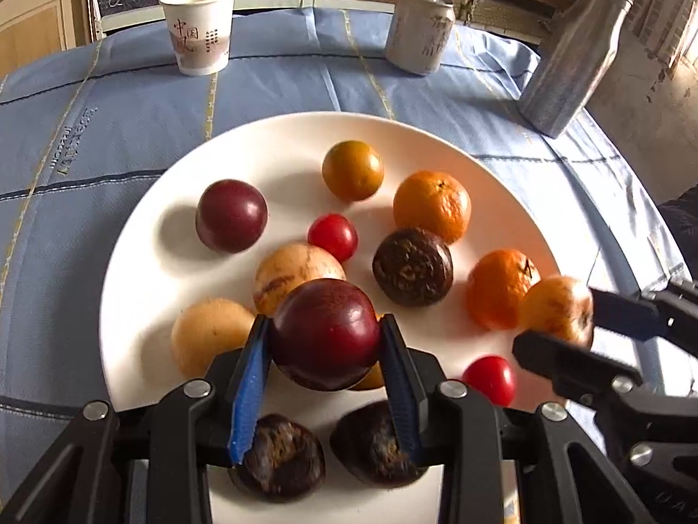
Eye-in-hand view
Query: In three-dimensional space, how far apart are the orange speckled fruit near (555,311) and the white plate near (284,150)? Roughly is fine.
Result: Approx. 18 cm.
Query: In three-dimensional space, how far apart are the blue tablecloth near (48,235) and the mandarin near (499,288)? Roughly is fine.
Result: Approx. 29 cm.
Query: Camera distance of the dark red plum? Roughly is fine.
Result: Approx. 10 cm.
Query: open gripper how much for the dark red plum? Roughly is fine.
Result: Approx. 3 cm.
